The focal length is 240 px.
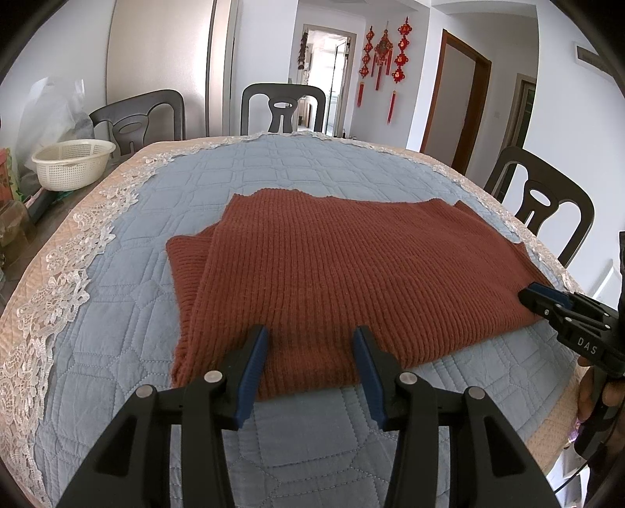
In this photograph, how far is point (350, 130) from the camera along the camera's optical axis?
3.192 meters

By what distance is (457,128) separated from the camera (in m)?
2.203

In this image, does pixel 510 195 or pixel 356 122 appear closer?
pixel 510 195

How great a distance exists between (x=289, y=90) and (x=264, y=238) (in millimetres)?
1105

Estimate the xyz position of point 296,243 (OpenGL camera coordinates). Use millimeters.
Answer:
(-8, 17, -164)

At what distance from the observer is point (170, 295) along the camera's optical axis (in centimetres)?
14.3

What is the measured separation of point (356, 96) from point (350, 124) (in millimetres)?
480

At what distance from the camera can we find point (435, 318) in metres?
0.126

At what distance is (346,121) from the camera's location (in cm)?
315.9

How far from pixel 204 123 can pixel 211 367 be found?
1139mm

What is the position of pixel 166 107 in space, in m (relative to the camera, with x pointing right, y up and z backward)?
(-0.474, 0.537, -0.563)

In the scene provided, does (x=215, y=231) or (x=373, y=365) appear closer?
(x=373, y=365)

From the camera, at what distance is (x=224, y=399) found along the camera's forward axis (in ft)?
0.220

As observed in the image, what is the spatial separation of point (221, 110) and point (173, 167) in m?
0.791

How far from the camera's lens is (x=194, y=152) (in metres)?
0.392

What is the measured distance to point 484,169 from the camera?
2.205m

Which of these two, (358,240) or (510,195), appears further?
(510,195)

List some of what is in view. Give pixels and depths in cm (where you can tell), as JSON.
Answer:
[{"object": "white basket", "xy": [72, 162]}, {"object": "rust-brown knitted sweater", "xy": [332, 265], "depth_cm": 15.2}]
